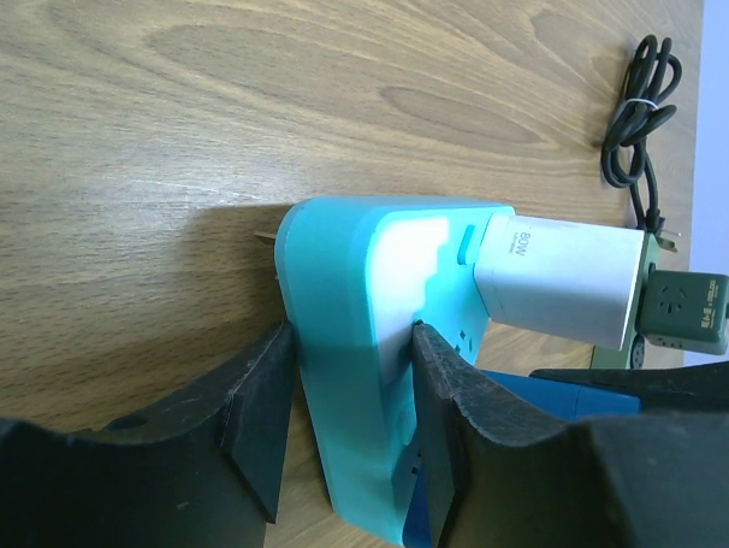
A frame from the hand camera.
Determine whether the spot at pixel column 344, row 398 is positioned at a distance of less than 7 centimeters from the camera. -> no
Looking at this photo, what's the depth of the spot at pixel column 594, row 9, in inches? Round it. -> approx. 14 inches
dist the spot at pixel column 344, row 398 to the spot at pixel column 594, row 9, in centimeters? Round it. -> approx. 38 centimeters
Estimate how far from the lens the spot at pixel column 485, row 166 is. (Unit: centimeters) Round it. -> approx. 26 centimeters
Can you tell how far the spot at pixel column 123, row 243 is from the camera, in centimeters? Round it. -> approx. 13 centimeters
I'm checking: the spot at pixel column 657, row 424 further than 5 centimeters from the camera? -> no
